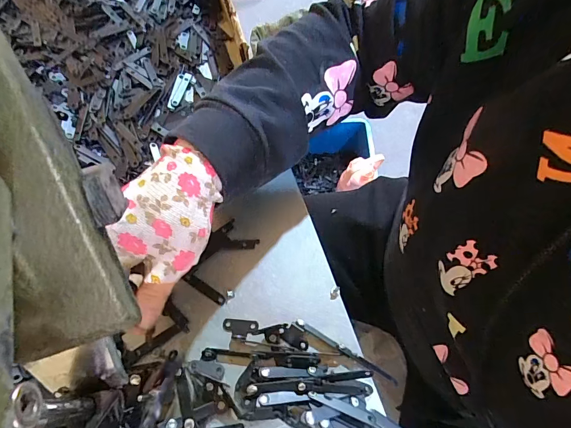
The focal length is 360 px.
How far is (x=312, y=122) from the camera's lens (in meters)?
0.302

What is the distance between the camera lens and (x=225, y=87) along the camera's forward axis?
0.267 metres

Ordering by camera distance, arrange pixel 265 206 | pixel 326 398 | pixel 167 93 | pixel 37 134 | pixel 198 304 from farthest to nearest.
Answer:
pixel 167 93, pixel 265 206, pixel 198 304, pixel 326 398, pixel 37 134

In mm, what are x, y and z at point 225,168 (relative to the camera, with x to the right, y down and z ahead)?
(-44, -33, 261)

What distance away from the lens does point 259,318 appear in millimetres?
302

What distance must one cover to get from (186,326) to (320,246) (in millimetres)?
135

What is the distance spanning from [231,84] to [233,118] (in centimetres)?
3.9

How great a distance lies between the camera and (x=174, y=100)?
39.9cm

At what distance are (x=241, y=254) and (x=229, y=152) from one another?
10.6 centimetres

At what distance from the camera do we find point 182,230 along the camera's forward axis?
22.7cm

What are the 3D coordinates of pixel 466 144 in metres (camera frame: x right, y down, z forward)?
(0.131, -0.050, 0.259)

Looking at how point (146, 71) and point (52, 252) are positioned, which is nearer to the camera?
point (52, 252)

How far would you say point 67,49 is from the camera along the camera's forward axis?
1.405 ft

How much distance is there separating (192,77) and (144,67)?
0.204 ft

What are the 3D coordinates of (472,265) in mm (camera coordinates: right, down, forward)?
(146, 40, 279)

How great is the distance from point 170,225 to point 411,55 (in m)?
0.225

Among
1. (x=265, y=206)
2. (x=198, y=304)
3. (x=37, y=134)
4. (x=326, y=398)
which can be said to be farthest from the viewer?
(x=265, y=206)

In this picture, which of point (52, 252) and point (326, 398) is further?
point (326, 398)

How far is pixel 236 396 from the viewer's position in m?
0.271

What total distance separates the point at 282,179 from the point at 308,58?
0.111m

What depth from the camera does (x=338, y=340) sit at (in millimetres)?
293

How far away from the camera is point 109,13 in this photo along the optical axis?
1.465 ft

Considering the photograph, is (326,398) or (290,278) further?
(290,278)
